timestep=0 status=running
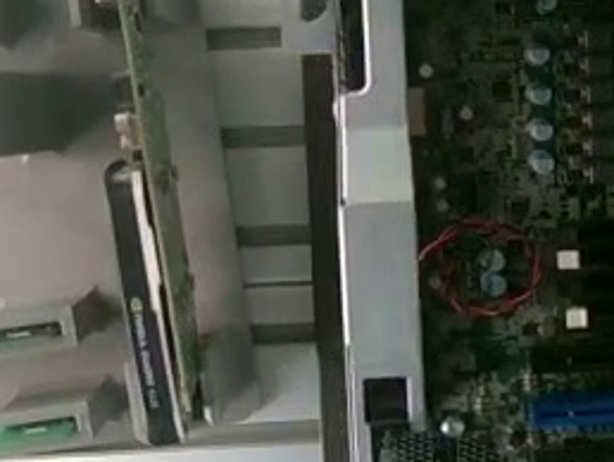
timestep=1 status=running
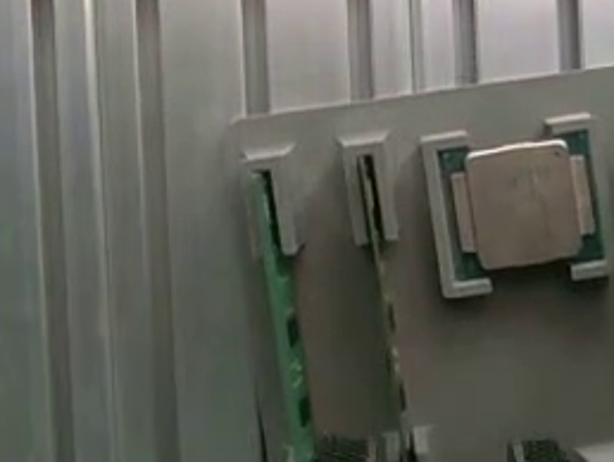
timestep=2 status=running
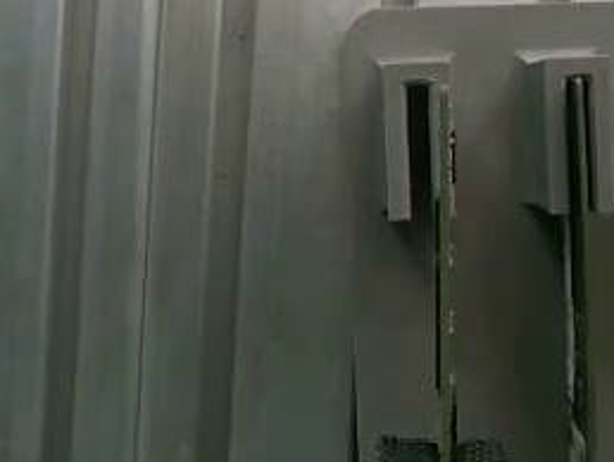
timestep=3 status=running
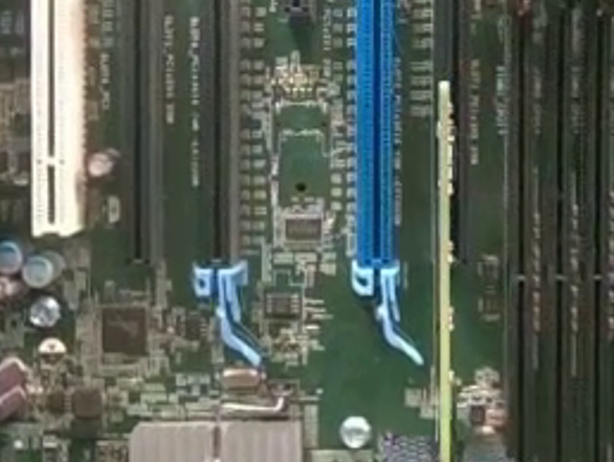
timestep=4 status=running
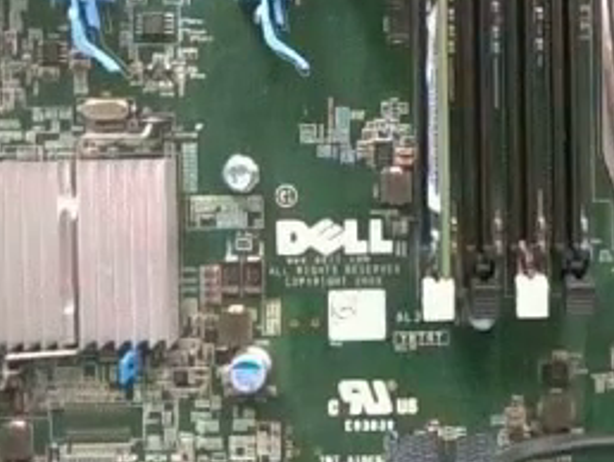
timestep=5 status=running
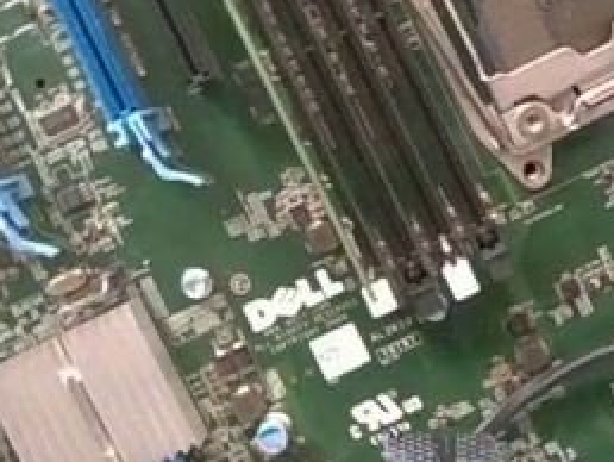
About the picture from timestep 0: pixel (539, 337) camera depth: 36.1 centimetres
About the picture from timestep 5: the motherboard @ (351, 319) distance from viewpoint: 25.4 centimetres
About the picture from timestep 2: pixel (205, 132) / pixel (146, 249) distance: 3.3 centimetres
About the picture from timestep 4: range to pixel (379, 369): 22.2 centimetres
